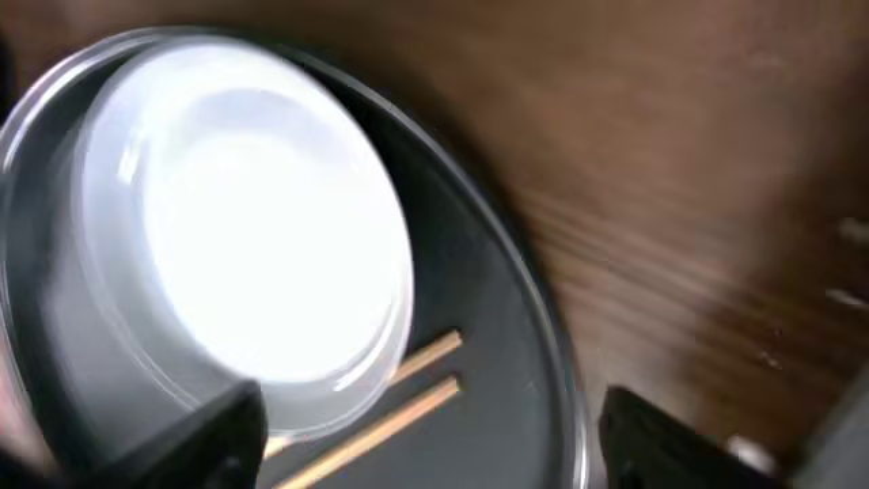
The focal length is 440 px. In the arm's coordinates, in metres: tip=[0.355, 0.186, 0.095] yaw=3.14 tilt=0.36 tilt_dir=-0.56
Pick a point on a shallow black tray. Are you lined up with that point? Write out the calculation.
Shallow black tray: pixel (498, 440)
Where the gripper would land: (502, 273)
Offset right in the picture ≈ 0.002 m
Offset up in the picture ≈ -0.084 m
Picture right, in the arm's axes = (cos(yaw), sin(yaw)) = (cos(3.14), sin(3.14)) = (-1.000, 0.002)
Picture up, in the arm's axes = (-sin(yaw), cos(yaw)) = (-0.002, -1.000)
Move = offset right × picture right + offset up × picture up = 0.002 × (-1.000, 0.002) + (-0.084) × (-0.002, -1.000) = (-0.002, 0.084) m
New position = tip + move = (0.355, 0.186) + (-0.002, 0.084) = (0.353, 0.270) m
Length of the move = √((-0.002)² + 0.084²) = 0.084 m
Lined up (within 0.02 m)? 0.084 ≥ 0.02, so no
